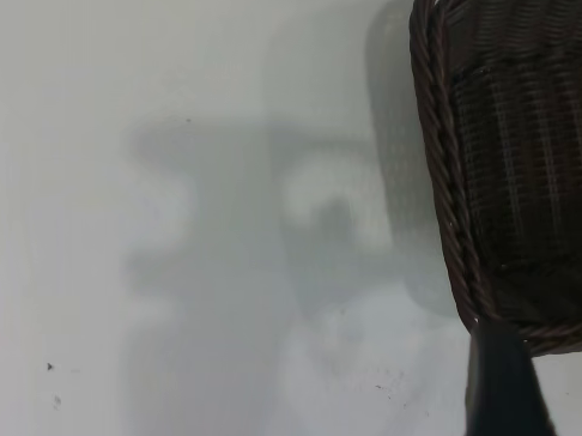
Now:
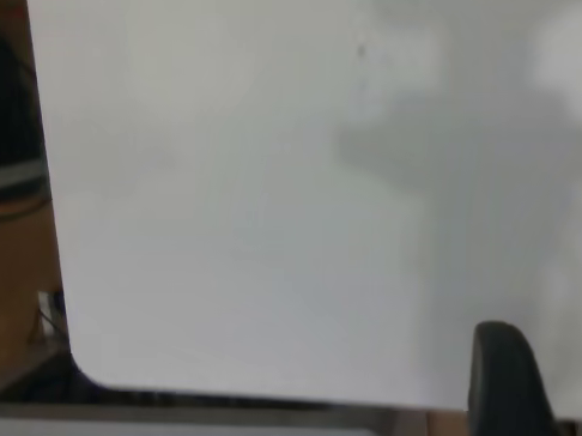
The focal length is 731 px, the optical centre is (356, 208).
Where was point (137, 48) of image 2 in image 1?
out of view
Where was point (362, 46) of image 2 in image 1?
[47, 366]
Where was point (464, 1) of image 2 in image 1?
[143, 308]
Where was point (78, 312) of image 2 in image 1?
out of view
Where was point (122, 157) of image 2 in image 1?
out of view
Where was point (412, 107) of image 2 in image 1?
[111, 415]
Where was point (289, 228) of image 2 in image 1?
out of view
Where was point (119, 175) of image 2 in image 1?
out of view
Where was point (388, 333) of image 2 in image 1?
out of view
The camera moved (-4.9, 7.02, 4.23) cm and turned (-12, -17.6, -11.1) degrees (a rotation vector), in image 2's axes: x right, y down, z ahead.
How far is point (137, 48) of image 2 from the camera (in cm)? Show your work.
In image 1: out of view, so can't triangulate
Estimated depth ≈ 46.2 cm
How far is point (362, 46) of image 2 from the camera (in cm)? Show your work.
In image 1: (47, 366)
Lens distortion: small
Corrected for the turn = (47, 366) rotated by (12, 17.6, 11.1) degrees = (282, 168)
Parallax in y = 168 − 46 = 122 px
Pixels from centre = 168 − 208 = -40 px
Depth = (focal length × move down − pixels from centre × move ahead) ÷ parallax = (731 × 7.02 − (-40) × 4.23) ÷ 122 = (5131.62 − (-169.2)) ÷ 122 = 5300.82 ÷ 122 = 43.4 cm
